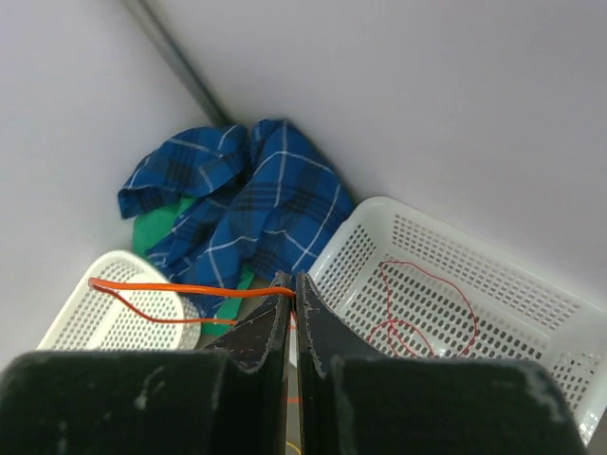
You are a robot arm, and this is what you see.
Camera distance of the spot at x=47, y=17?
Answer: That's 43.1 cm.
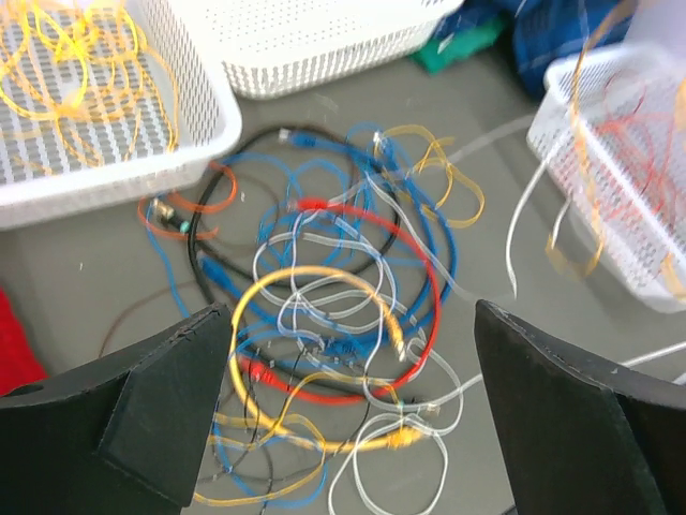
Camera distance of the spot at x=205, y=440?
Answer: That's 12.5 cm.
